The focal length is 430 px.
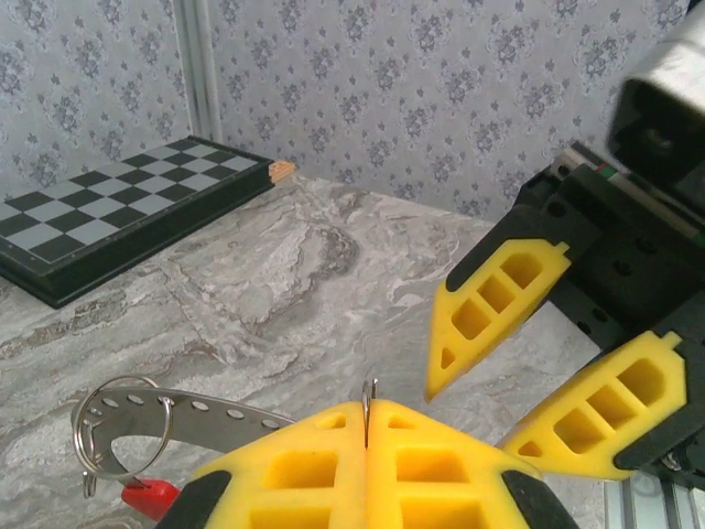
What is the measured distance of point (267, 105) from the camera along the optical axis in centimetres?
79.3

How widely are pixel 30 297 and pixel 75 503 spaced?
0.253 m

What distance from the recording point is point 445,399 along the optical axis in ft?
1.240

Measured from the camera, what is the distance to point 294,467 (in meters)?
0.072

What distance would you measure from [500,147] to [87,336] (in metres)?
0.595

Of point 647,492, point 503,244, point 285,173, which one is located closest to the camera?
point 503,244

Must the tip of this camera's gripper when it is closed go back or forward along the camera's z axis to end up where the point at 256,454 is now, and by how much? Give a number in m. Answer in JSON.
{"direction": "back", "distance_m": 0.024}

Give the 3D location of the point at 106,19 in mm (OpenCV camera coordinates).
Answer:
(-370, -361, 628)

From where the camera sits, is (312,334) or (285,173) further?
(285,173)

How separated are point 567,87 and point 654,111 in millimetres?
573

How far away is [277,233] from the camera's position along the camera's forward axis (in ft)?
1.891

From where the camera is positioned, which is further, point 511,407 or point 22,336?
point 22,336

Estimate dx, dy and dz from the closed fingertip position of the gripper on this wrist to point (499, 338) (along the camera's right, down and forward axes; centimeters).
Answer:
(4.7, -1.0, 5.4)

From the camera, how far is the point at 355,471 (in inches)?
2.51

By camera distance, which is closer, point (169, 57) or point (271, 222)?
point (271, 222)

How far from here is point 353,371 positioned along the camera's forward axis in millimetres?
396

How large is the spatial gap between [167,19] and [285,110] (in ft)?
0.795

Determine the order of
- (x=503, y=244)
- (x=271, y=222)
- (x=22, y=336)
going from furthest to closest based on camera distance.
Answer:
(x=271, y=222) > (x=22, y=336) > (x=503, y=244)

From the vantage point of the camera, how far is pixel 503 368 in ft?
1.349

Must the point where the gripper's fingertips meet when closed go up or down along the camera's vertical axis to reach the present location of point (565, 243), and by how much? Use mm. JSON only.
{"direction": "up", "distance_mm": 42}

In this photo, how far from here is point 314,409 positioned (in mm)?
361

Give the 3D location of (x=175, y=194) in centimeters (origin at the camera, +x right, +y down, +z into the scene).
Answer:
(-23.7, -9.2, 56.0)

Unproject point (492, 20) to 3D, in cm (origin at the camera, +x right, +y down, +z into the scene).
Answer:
(18.4, -33.3, 58.3)

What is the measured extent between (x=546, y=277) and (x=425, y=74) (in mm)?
595

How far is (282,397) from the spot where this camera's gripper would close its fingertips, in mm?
293

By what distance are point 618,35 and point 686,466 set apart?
0.494 m

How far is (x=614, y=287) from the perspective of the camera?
6.08 inches
